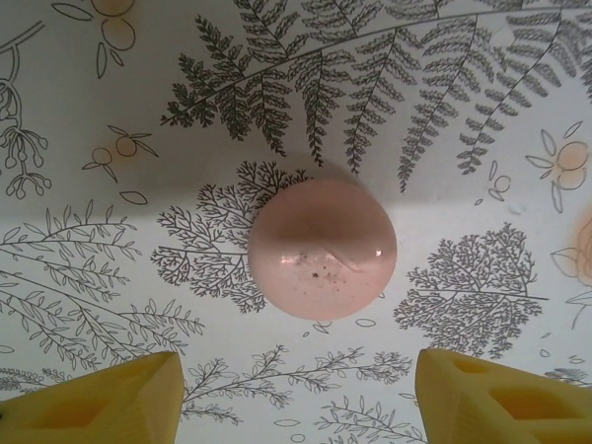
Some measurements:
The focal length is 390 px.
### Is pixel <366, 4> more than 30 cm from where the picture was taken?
No

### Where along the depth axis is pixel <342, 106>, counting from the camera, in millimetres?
Roughly 123 mm.

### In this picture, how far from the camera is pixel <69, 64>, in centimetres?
About 11.6 cm.

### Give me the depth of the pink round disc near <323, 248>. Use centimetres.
Its depth is about 12.0 cm.

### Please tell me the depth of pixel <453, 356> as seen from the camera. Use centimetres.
8.3 cm or so.

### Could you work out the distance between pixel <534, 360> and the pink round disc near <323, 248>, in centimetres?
roughly 11.8 cm

